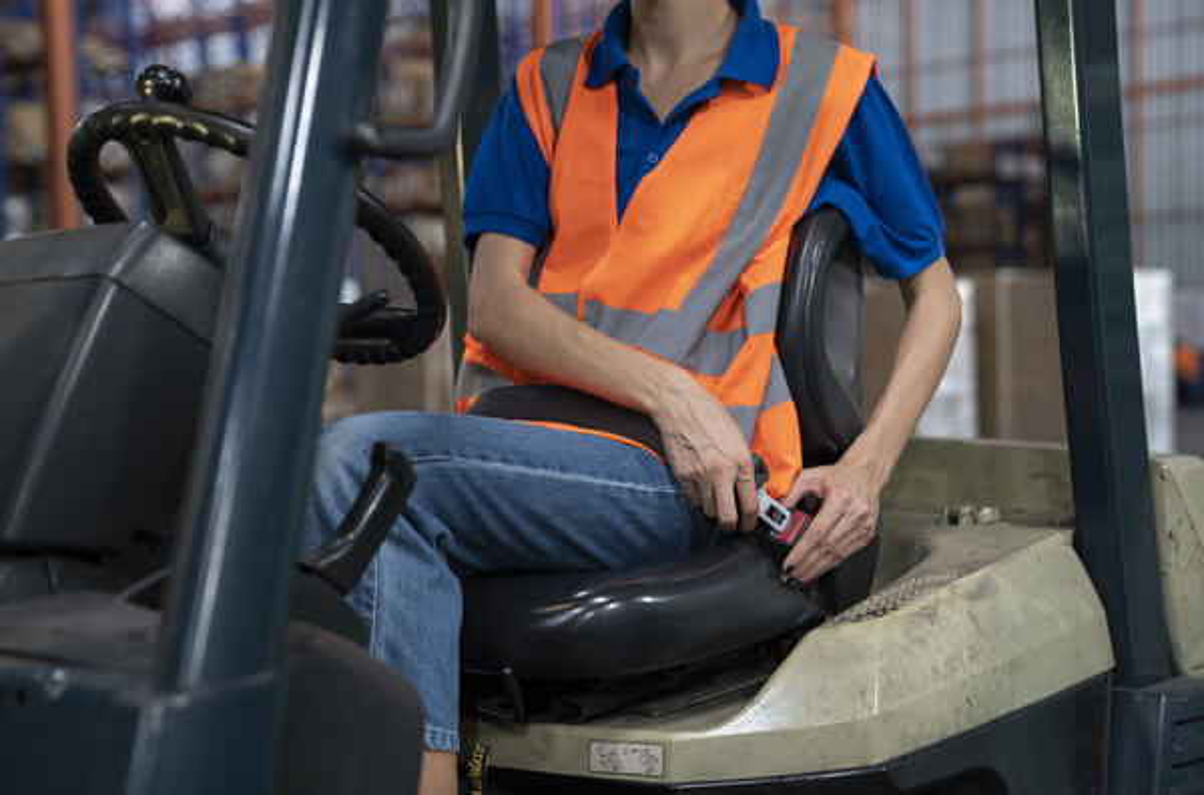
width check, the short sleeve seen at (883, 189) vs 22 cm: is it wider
nope
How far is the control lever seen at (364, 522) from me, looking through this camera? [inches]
79.1
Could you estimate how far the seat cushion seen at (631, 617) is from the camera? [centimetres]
230.3
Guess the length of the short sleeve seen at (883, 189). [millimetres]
262
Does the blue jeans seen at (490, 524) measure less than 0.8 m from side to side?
yep
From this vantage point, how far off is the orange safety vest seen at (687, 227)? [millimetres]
2578
